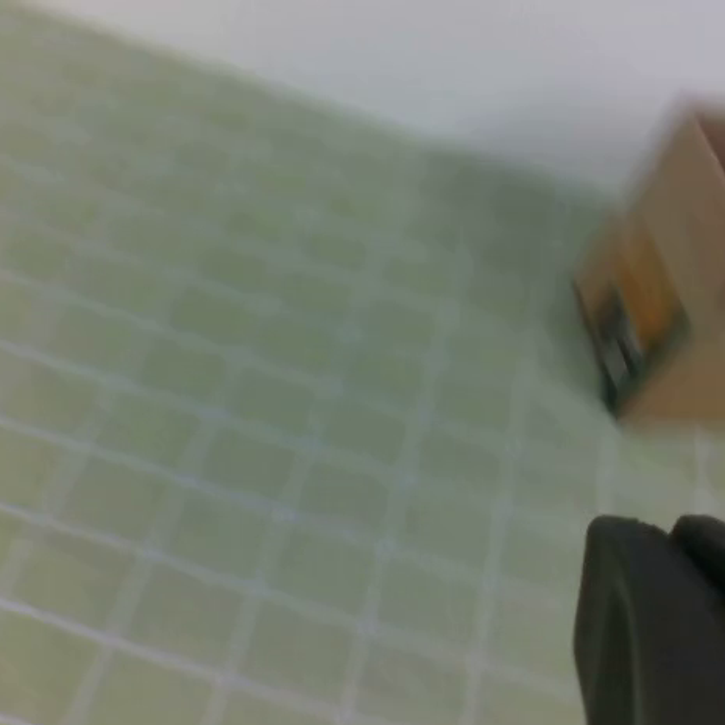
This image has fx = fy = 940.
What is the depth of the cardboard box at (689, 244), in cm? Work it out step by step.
True size: about 14.6 cm
Endpoints: (689, 114), (689, 420)
Apparent size = 420 - 114 = 306 px
Depth = focal length * true size / apparent size = 940 * 14.6 / 306 = 44.8 cm
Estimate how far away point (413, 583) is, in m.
0.403
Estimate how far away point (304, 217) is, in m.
0.537
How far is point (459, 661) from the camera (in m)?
0.385
